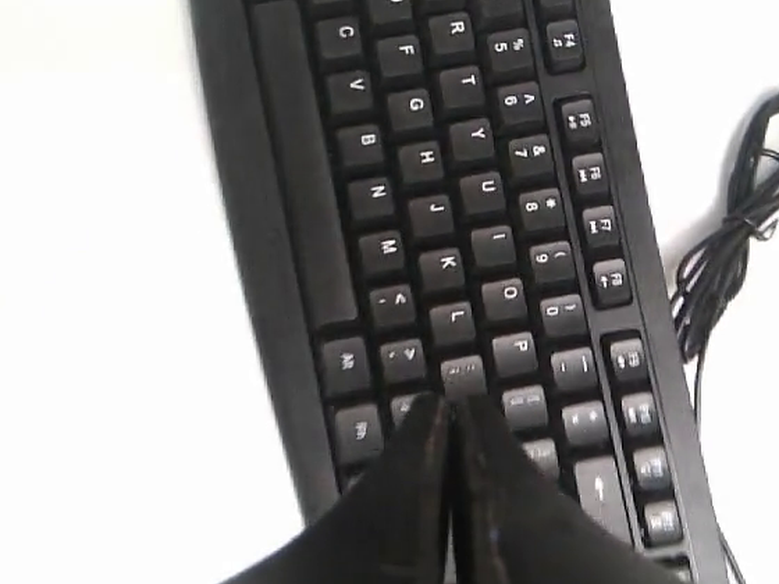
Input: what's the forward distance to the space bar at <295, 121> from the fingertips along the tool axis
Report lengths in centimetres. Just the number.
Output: 13.8
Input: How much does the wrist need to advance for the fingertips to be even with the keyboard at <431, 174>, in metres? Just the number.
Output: 0.133
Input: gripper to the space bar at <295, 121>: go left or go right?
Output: left
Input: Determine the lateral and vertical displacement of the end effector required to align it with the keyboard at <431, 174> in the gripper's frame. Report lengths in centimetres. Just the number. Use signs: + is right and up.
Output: [-0.4, 2.8]
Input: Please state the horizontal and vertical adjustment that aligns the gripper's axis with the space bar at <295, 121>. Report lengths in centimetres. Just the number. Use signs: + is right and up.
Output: [-5.1, 4.5]
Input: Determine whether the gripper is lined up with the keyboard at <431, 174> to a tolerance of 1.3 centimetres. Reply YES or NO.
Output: NO
